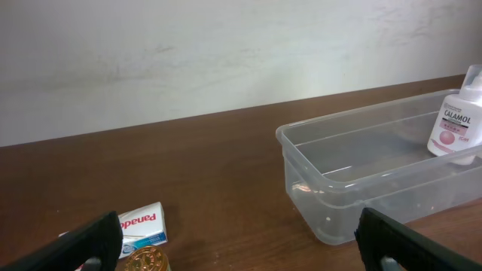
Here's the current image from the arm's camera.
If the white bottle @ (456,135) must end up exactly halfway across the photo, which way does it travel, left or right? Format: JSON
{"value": "left"}

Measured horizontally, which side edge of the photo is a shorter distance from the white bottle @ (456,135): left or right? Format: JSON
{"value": "right"}

